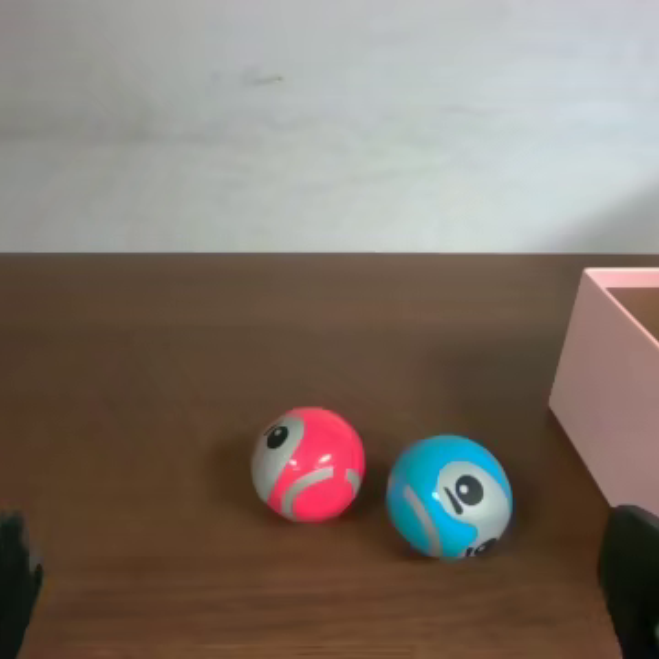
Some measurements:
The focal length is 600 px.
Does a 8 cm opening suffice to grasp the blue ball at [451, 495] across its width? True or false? true
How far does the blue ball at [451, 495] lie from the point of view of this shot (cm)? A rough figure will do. 27 cm from the camera.
